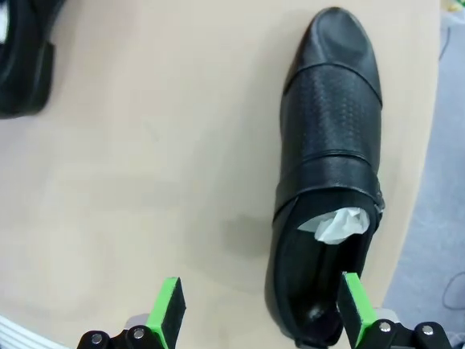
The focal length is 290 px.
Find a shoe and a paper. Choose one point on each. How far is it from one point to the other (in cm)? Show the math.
Shoe: pixel (331, 108), depth ≈ 19.2 cm
Paper: pixel (332, 227), depth ≈ 18.5 cm
Gap in the image plane ≈ 8.1 cm
Depth gap = 19.2 - 18.5 = 0.7 cm
Total distance = √(gap in the image plane² + depth gap²) = √(8.1² + 0.7²) = 8.1 cm
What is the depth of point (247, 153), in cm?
25.6
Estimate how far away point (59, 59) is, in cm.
23.0
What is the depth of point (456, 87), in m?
1.075
